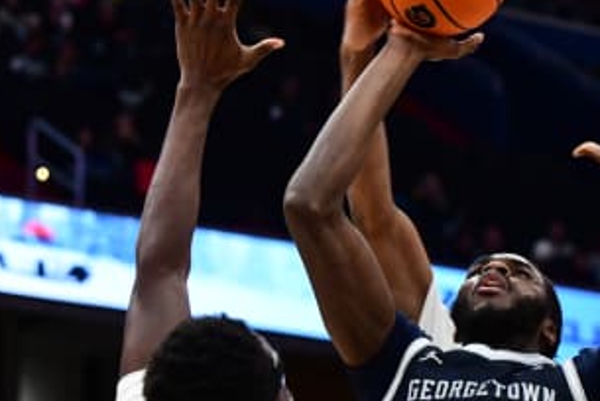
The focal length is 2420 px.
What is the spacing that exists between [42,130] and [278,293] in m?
2.47

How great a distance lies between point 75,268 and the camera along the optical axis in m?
20.0

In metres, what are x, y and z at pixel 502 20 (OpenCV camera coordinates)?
(2.19, -1.95, 26.13)

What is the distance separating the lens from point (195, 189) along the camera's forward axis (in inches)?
185

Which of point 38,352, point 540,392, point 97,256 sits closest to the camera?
point 540,392

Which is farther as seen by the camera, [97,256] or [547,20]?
[547,20]

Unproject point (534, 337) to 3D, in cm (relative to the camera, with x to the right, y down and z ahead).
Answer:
(50, 29, 511)

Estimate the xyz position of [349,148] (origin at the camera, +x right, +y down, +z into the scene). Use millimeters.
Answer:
(99, -105, 4878)

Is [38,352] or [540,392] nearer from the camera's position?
[540,392]

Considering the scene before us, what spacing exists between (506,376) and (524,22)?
21.8 m

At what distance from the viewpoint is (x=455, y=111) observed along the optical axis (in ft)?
85.0

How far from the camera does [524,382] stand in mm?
4979

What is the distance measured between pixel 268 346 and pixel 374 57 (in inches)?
47.1

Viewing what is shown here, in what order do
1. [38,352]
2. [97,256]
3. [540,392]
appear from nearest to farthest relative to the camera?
1. [540,392]
2. [97,256]
3. [38,352]

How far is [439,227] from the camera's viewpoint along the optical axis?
2210 centimetres

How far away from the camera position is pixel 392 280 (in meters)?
5.69

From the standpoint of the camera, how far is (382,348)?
201 inches

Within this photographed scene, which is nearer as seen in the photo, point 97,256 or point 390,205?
point 390,205

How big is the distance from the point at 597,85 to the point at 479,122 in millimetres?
1352

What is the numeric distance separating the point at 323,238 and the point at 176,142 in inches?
15.1

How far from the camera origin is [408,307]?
5700 millimetres

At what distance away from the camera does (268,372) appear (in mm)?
4070

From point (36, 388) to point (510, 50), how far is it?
6530mm
